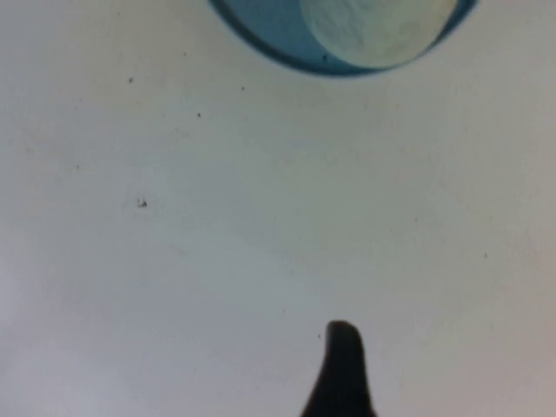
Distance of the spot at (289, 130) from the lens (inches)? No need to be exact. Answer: 13
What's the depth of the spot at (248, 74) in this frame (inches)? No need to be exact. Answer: 13
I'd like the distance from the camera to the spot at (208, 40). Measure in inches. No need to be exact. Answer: 13
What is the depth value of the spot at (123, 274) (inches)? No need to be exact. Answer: 14
